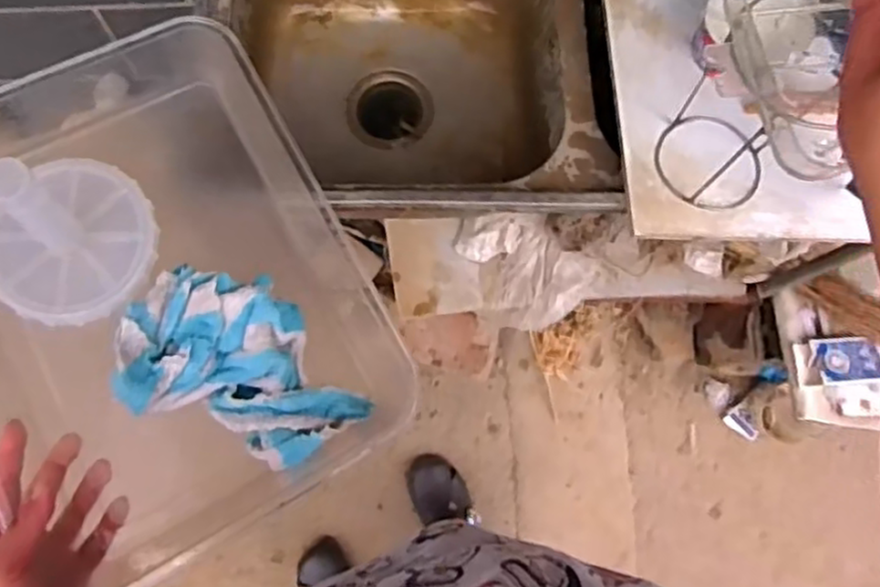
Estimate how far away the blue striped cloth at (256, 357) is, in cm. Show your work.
Edge pixels: (122, 314), (371, 415)
True span: about 19.0 cm
Span in pixels = sqrt((371 - 122)^2 + (415 - 314)^2) = 269 px
Focal length: about 700 px
Depth = focal length * true span / span in pixels = 700 * 19.0 / 269 = 49.4 cm
